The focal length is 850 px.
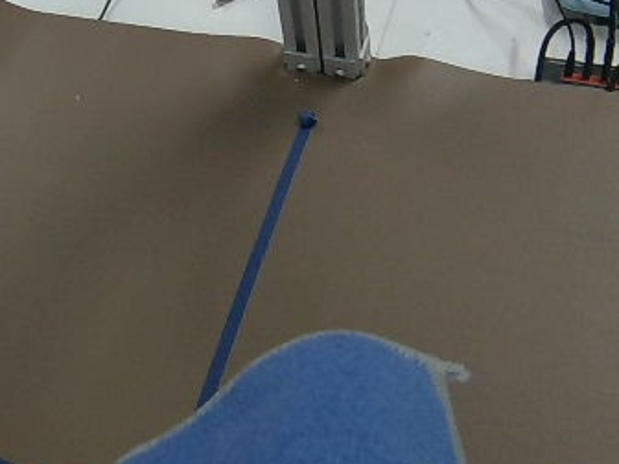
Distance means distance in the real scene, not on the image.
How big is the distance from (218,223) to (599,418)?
286 millimetres

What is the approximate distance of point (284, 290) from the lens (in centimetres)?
61.1

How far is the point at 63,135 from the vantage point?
706mm

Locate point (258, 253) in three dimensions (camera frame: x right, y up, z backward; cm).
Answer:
(-3.7, -1.6, -62.9)

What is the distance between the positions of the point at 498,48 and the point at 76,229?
17.67 inches

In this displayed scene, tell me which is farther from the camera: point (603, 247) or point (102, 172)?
point (102, 172)

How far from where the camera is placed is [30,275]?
63.6cm

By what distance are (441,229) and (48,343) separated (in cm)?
29.3

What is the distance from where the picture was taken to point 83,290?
2.050 ft

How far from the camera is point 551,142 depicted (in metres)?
0.657

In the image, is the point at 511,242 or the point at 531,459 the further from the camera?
the point at 511,242

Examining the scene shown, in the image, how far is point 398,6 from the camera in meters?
0.893

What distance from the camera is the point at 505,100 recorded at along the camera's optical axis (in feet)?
2.234

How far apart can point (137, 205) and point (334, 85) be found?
0.190m

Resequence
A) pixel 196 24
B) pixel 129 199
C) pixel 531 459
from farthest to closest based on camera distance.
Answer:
1. pixel 196 24
2. pixel 129 199
3. pixel 531 459

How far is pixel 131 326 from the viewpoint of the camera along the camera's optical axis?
60.6cm

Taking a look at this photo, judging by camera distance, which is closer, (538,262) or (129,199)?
(538,262)

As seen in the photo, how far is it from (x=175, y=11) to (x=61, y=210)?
348mm

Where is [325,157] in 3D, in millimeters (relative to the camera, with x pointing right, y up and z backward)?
(12, 58, -668)

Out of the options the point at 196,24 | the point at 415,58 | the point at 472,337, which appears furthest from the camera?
the point at 196,24

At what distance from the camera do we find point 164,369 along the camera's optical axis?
58.7 centimetres

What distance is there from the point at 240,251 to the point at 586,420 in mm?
252

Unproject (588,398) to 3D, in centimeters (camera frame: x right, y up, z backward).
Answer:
(16.9, -10.1, -55.6)
